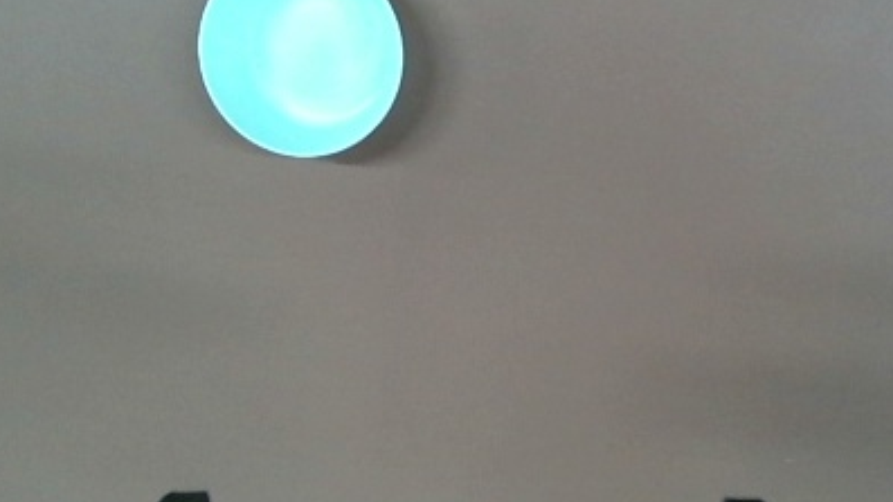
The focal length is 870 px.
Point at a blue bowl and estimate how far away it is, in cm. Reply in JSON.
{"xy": [304, 48], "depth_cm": 53.4}
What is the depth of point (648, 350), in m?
0.56
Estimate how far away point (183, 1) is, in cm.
53.7
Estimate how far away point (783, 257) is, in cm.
54.8
